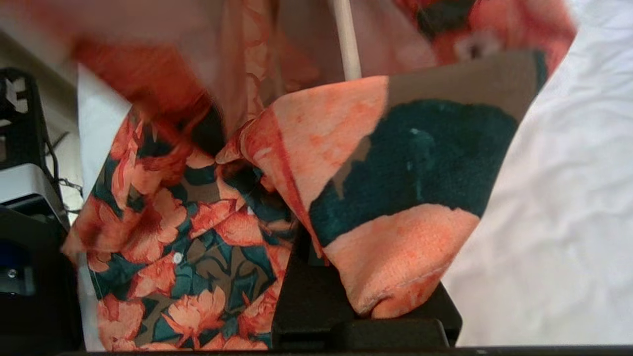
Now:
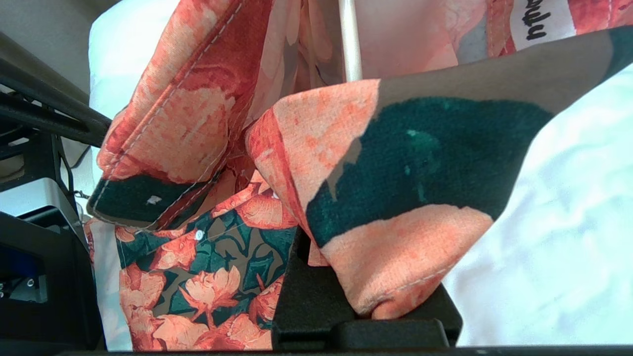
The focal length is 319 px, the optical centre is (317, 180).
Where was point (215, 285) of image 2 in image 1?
[200, 307]
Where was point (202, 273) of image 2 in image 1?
[184, 297]
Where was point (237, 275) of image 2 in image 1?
[222, 295]
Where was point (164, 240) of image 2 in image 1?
[140, 266]
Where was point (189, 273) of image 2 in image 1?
[170, 298]
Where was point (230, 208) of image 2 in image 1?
[208, 227]
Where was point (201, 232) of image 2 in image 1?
[179, 255]
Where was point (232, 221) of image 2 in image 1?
[212, 240]
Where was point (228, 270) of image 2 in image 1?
[212, 291]
